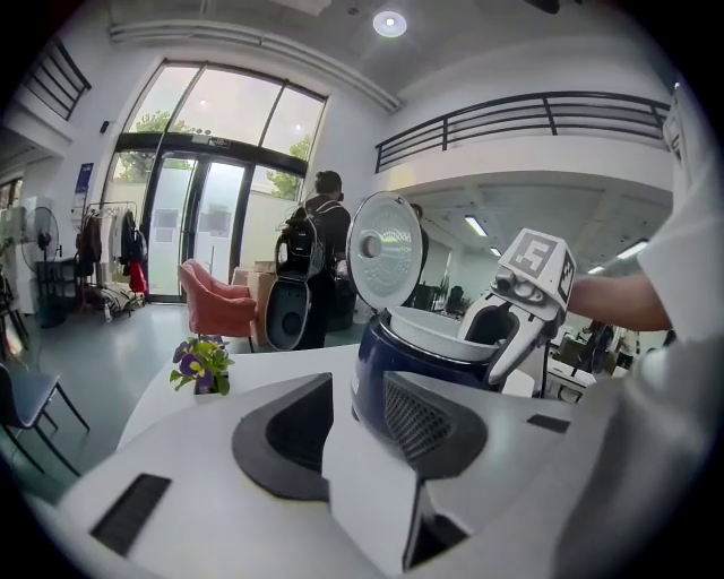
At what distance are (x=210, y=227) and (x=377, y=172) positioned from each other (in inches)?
128.02

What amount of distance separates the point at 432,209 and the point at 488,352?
428.6cm

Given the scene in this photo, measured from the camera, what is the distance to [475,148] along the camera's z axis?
1.460 m

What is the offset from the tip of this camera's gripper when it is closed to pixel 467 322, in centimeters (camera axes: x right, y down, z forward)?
(15.0, -0.6, 10.4)

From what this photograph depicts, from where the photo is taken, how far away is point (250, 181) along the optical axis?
2.247 metres

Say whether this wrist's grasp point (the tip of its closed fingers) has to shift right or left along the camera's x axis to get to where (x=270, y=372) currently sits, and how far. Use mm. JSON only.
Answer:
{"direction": "left", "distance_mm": 234}

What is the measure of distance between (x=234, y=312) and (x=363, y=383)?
144.9 centimetres

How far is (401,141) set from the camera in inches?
101.60

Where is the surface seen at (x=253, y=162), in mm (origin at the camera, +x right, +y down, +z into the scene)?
(-1662, -2088, 2162)

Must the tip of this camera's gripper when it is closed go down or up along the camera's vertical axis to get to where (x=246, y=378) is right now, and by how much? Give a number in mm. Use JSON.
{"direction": "down", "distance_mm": 165}

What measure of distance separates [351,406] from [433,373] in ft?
0.797

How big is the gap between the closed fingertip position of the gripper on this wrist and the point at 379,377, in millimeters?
138

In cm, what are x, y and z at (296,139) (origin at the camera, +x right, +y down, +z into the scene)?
(-107.2, -274.6, 243.2)

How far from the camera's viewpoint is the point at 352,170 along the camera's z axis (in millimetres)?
2937

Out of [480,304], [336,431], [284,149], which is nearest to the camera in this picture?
[480,304]

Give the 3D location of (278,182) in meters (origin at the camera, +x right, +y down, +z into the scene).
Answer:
(-1.337, -1.867, 2.544)

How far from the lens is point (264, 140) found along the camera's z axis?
7.027ft

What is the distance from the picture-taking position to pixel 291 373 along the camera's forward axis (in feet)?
1.383

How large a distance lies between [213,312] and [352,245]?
57.32 inches

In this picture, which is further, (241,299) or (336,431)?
(241,299)

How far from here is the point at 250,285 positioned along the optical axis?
1.723 m

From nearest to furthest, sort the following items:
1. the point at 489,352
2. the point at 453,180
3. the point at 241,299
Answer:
the point at 489,352 → the point at 241,299 → the point at 453,180

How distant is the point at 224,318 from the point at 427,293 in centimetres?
435.5

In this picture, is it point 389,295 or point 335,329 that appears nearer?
point 389,295

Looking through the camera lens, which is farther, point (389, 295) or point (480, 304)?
point (389, 295)

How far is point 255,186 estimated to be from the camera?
2.338m

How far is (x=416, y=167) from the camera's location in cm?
216.7
